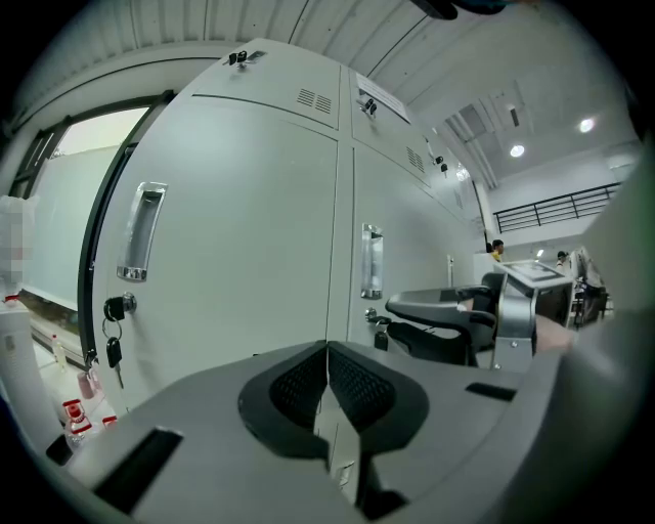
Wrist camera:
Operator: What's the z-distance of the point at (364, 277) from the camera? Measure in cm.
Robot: 21.4
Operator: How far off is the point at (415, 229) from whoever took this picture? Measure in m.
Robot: 0.285
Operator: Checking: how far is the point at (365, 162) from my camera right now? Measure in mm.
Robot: 247
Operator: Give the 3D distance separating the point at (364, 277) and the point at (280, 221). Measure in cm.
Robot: 13.4
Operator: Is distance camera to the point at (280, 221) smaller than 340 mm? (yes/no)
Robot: Yes
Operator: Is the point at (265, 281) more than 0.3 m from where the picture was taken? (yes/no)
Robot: No
